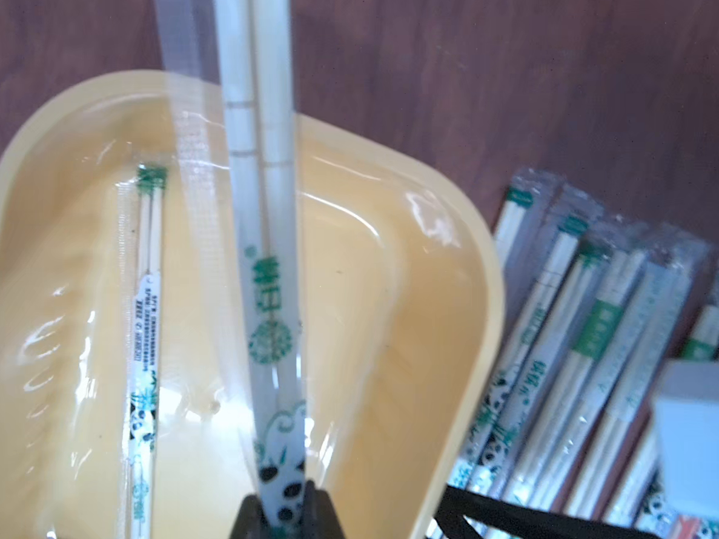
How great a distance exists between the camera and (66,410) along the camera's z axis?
0.175 metres

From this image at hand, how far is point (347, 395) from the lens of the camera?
208 mm

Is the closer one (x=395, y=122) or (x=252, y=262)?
(x=252, y=262)

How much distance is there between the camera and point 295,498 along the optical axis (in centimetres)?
8.0

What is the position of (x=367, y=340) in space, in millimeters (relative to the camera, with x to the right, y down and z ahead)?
(2, 32, 204)

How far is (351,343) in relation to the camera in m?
0.203

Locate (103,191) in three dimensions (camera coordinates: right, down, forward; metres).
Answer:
(-0.111, -0.032, 0.160)

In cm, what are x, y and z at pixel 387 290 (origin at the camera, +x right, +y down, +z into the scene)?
(1.2, 0.9, 20.0)

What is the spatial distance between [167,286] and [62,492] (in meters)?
0.116

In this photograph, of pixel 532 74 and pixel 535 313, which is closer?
pixel 532 74

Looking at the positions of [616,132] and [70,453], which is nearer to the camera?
[70,453]

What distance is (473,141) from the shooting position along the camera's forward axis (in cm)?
19.8

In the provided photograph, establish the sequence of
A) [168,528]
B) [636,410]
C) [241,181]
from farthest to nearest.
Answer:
[636,410]
[168,528]
[241,181]

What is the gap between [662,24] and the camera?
208 mm

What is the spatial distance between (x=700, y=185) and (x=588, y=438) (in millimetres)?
133

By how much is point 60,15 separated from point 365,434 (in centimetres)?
22.2

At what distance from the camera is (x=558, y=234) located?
0.216 meters

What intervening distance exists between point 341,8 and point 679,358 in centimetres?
23.7

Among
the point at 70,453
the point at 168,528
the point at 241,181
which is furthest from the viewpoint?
the point at 168,528

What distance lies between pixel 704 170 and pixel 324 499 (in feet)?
0.782

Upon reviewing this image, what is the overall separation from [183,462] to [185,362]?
0.052 m

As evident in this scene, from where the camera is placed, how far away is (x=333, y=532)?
2.99 inches

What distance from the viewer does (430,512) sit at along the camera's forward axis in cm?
14.8
